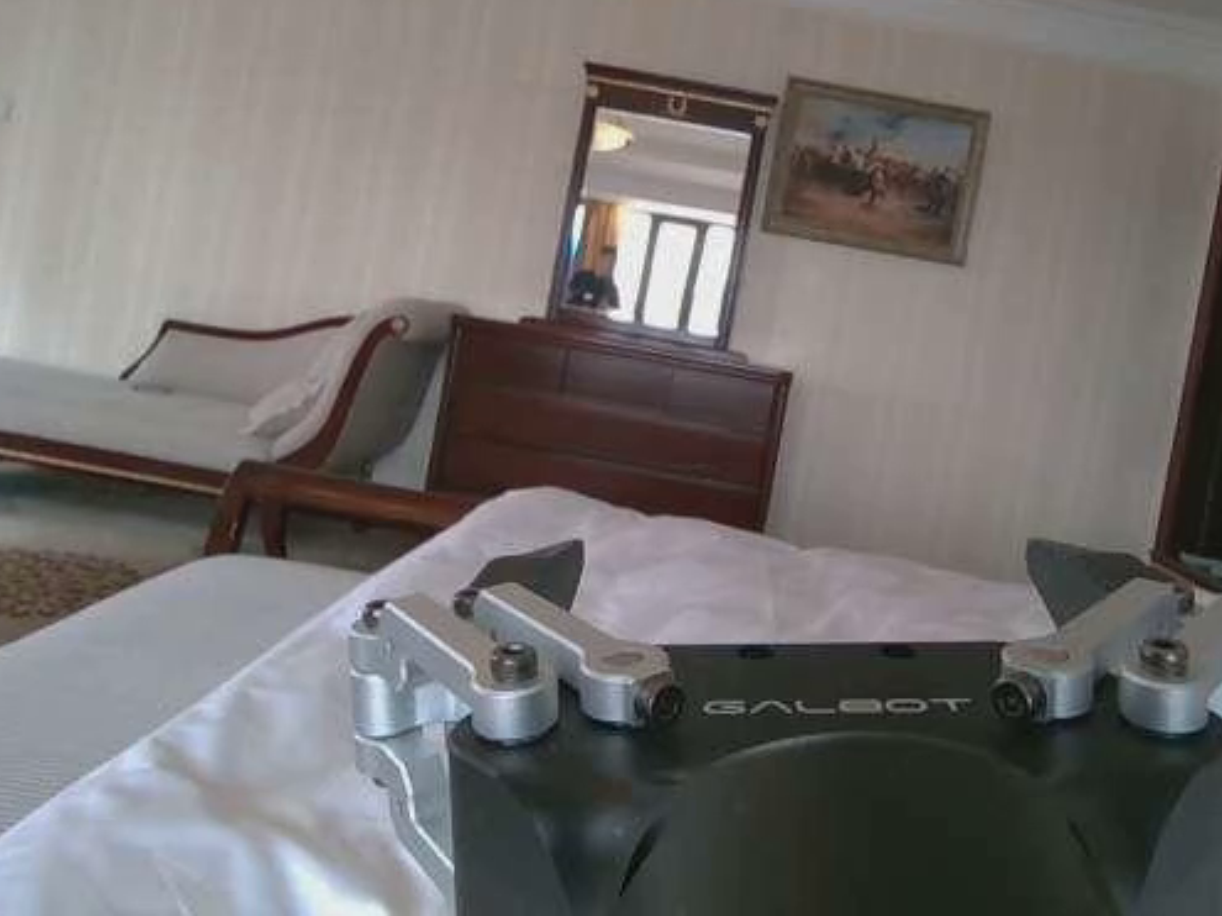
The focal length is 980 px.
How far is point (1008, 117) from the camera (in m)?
3.744
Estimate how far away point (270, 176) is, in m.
3.633
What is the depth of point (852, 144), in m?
3.711
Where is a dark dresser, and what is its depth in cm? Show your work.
Position in the image: (655, 428)
Opposite edges: (444, 401), (777, 441)
Span in the image = sqrt((777 - 444)**2 + (441 - 401)**2) = 335 px
Real span ~ 110.8 cm
Distance from the camera = focal length * real span / span in the image = 980 * 110.8 / 335 = 324.1 cm
